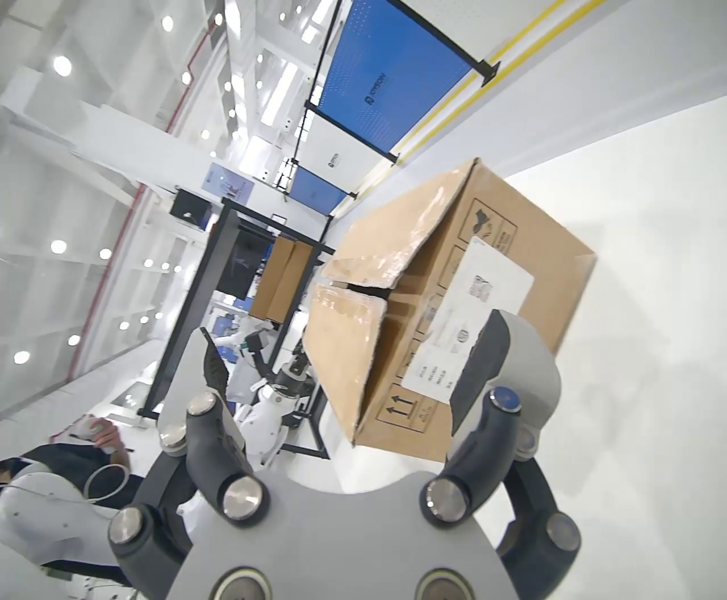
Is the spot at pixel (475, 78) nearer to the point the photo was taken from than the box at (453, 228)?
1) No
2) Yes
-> 1)
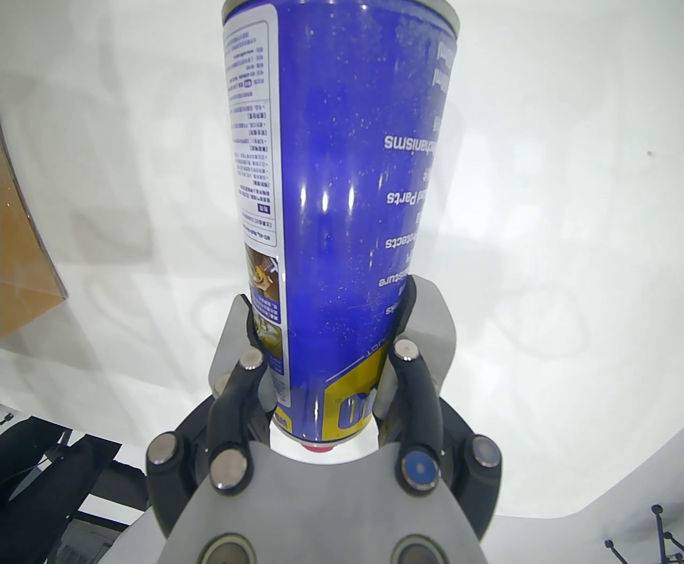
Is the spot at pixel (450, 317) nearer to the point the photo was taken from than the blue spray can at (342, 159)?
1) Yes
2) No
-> 2)
